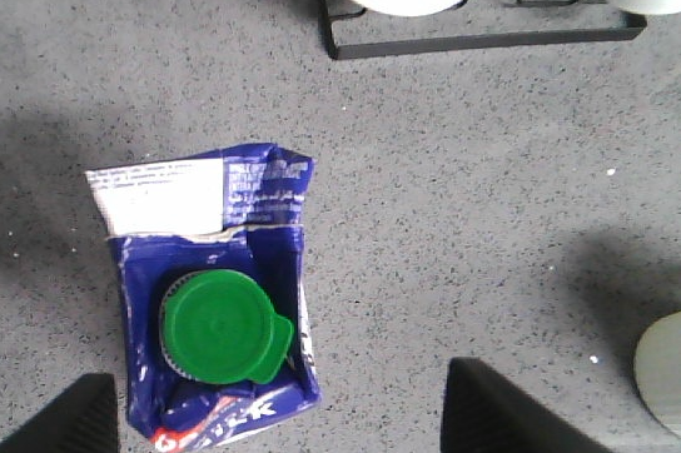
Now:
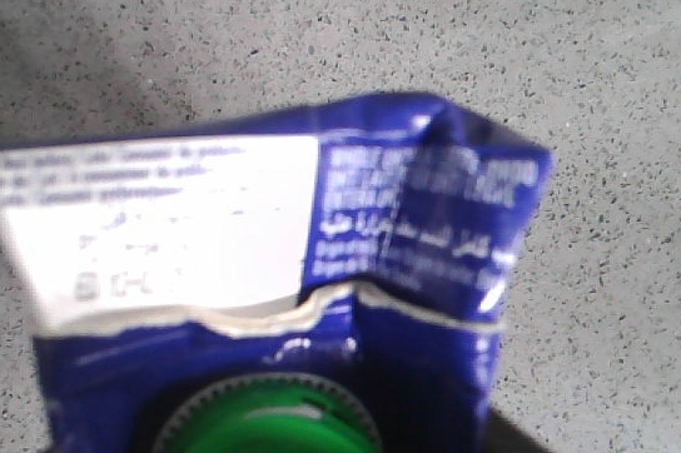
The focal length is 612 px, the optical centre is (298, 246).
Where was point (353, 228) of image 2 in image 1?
[243, 200]
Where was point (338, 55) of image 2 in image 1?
hidden
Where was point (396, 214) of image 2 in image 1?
[260, 192]
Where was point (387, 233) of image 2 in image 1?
[257, 201]
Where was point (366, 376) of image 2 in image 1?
[250, 271]
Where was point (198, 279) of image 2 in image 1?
[170, 216]
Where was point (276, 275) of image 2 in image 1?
[206, 217]
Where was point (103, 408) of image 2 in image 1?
[126, 274]
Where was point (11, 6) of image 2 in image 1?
[34, 122]
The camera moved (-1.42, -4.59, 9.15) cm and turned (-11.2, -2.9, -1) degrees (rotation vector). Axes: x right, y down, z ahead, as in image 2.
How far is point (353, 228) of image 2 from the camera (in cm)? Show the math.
In image 1: (243, 200)
Lens distortion: small
Corrected for the turn = (243, 200) rotated by (11.2, 2.9, 1) degrees = (275, 76)
Disparity in y = 76 − 228 = -152 px
Pixels from centre = 76 − 246 = -170 px
Depth = (focal length × move down − pixels from centre × move ahead) / disparity = (612 × (-4.59) − (-170) × 9.15) / (-152) = (-2809.08 − (-1555.5)) / (-152) = -1253.58 / (-152) = 8.2 cm
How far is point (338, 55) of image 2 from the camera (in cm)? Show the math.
In image 1: hidden, so can't triangulate
Estimated depth ≈ 28.6 cm
